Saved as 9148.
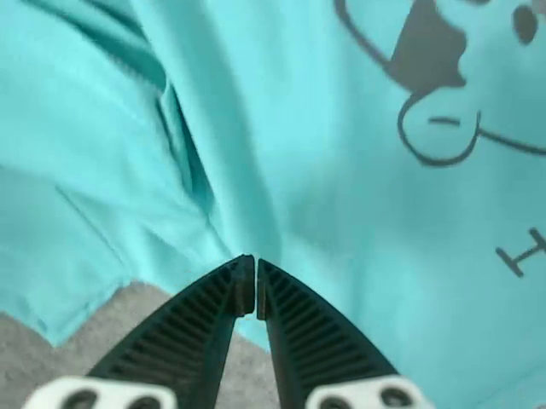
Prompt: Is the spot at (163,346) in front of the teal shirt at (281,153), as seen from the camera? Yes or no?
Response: yes

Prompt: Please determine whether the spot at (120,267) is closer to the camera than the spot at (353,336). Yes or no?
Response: no

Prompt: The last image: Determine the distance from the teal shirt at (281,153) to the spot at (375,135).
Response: About 3.3 centimetres, straight-line.

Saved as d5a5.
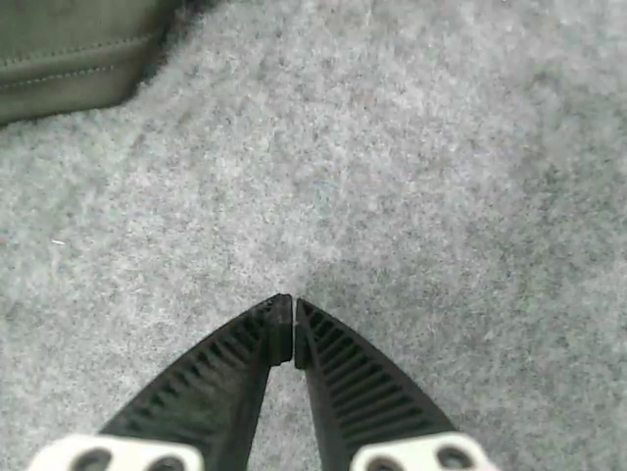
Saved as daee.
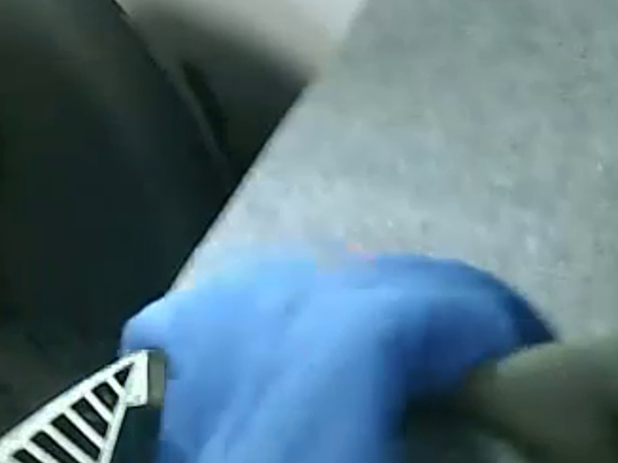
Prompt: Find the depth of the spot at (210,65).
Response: Looks like 79.2 centimetres.

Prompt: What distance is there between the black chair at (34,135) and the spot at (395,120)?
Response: About 30.1 centimetres apart.

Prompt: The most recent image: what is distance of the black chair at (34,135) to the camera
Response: Looks like 65.9 centimetres.

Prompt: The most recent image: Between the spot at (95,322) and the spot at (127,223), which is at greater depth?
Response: The spot at (95,322) is farther.

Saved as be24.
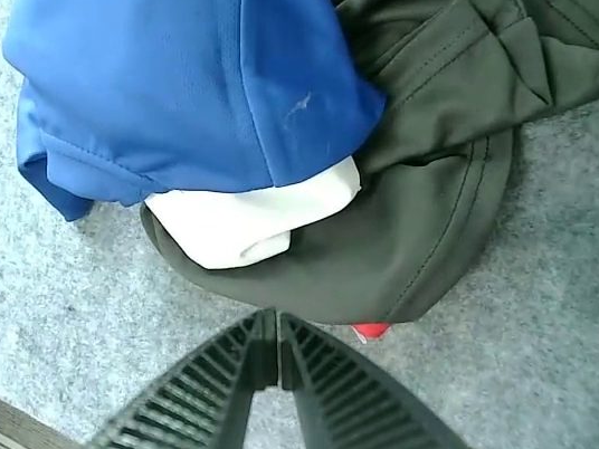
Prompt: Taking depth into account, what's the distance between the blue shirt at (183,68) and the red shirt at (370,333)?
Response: My estimate is 13.7 centimetres.

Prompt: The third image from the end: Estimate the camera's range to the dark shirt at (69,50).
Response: Depth: 13.8 centimetres.

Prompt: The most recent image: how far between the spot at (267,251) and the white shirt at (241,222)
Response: Approximately 1.9 centimetres.

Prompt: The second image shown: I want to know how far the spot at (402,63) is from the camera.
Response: It's about 14.5 centimetres away.

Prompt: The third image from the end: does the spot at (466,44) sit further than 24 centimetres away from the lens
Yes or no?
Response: no

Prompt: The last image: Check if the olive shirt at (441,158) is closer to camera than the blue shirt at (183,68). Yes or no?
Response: no

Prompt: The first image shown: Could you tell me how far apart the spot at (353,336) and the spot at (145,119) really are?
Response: roughly 9.9 centimetres

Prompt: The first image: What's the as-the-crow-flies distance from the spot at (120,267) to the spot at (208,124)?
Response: It's about 7.6 centimetres.

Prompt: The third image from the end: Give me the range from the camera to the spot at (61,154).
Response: Roughly 14.5 centimetres from the viewpoint.

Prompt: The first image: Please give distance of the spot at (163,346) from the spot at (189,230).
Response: About 6.8 centimetres, straight-line.

